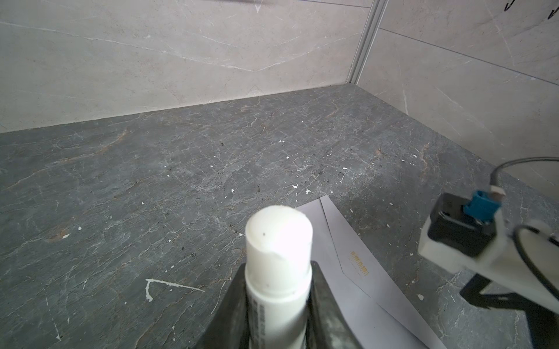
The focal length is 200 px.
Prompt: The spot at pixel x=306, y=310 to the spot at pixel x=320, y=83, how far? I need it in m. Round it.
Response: 0.77 m

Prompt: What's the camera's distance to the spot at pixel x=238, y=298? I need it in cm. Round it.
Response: 7 cm, roughly.

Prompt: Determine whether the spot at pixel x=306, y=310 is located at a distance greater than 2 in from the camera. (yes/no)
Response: Yes.

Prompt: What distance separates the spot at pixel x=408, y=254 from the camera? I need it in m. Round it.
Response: That's 0.29 m.

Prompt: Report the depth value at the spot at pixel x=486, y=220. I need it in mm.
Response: 150 mm from the camera.

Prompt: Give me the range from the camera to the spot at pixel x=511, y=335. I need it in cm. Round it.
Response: Close to 24 cm.

